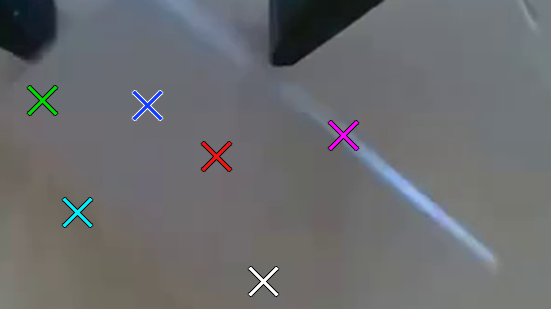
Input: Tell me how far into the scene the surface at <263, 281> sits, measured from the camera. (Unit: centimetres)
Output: Roughly 10.1 centimetres.
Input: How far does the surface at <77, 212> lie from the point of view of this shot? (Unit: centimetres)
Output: Close to 10.0 centimetres.
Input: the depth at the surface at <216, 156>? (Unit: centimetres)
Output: The depth is 10.5 centimetres.
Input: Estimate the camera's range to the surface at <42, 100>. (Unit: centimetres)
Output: Maybe 10.3 centimetres.
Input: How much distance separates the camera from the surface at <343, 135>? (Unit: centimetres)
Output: Estimated at 10.8 centimetres.
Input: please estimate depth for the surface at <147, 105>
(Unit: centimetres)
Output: 10.5 centimetres from the camera.
